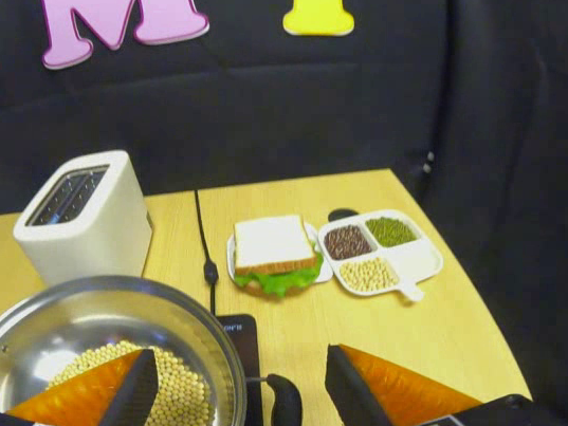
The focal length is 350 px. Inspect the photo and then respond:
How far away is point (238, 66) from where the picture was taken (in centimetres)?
67.2

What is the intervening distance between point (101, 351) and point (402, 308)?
1.139 feet

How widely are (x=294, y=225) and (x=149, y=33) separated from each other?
21.08 inches

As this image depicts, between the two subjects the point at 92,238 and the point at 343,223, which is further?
the point at 343,223

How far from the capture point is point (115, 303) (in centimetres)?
29.7

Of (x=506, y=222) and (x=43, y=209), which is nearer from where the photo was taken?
(x=43, y=209)

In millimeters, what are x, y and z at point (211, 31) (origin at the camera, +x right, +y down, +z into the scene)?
(-139, -432, 609)

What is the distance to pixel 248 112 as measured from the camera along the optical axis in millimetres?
745

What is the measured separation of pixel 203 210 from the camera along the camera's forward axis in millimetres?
625

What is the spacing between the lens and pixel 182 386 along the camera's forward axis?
0.247m

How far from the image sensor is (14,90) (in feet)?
1.829

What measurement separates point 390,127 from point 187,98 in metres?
0.529

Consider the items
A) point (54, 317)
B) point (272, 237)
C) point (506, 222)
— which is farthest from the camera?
point (506, 222)

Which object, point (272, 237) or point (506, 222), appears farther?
point (506, 222)

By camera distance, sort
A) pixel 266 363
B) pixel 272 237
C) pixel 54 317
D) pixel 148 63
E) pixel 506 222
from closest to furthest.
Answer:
pixel 54 317, pixel 266 363, pixel 272 237, pixel 148 63, pixel 506 222

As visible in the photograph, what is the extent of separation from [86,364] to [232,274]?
9.36 inches

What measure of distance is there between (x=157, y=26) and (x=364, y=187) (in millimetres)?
564

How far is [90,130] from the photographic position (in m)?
0.676

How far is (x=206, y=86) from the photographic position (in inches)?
26.91

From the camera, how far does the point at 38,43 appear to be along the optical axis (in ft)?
1.688

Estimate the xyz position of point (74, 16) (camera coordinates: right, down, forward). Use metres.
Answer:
(-0.422, -0.476, 0.504)

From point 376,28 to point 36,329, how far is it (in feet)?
2.936

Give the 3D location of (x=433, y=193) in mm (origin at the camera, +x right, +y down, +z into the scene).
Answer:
(470, -64, 1000)
